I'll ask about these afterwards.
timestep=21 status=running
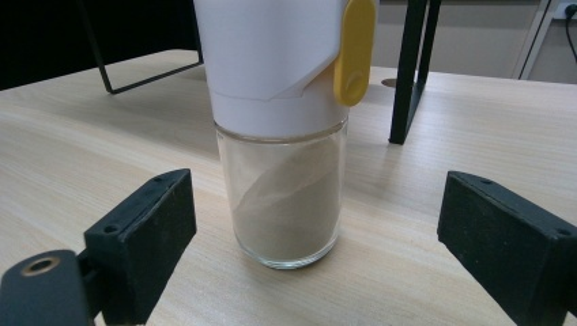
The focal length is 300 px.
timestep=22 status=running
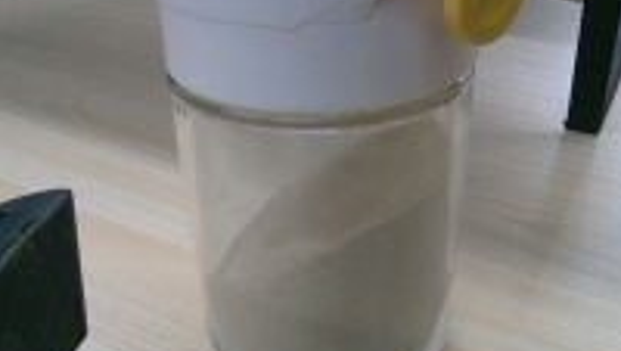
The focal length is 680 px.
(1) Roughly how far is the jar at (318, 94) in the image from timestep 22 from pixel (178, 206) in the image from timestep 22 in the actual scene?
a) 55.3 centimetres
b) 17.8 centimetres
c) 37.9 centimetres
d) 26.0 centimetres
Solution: b) 17.8 centimetres
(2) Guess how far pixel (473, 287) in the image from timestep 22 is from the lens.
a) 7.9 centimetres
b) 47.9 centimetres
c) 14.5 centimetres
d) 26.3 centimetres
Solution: d) 26.3 centimetres
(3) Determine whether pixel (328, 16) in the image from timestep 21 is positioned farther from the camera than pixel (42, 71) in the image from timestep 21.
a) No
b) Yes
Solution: a) No
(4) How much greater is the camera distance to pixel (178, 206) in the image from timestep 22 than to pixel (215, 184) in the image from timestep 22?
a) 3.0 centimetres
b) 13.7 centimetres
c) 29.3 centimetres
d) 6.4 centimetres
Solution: b) 13.7 centimetres
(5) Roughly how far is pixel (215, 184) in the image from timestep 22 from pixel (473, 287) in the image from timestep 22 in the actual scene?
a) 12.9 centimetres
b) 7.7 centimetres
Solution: a) 12.9 centimetres
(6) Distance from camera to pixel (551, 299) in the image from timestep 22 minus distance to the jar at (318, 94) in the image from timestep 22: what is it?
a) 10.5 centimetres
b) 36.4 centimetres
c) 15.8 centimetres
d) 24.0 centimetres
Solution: a) 10.5 centimetres
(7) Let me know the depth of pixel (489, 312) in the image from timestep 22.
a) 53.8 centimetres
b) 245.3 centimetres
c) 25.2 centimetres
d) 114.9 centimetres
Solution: c) 25.2 centimetres
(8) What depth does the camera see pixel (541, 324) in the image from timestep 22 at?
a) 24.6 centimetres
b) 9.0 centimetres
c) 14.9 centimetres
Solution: a) 24.6 centimetres
